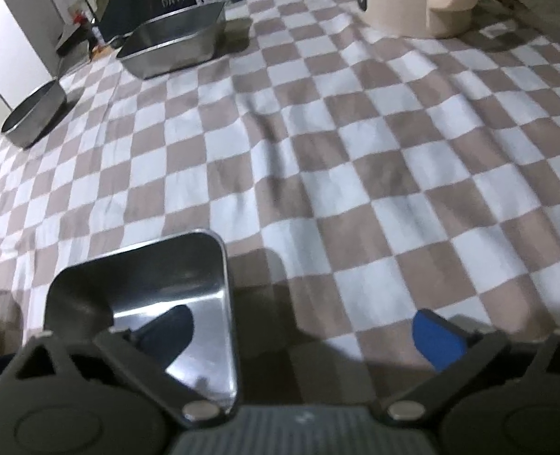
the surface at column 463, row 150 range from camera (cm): 24
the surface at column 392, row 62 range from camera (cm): 31
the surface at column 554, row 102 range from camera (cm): 25
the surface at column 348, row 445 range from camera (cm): 5
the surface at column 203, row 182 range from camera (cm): 28
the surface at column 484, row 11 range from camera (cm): 35
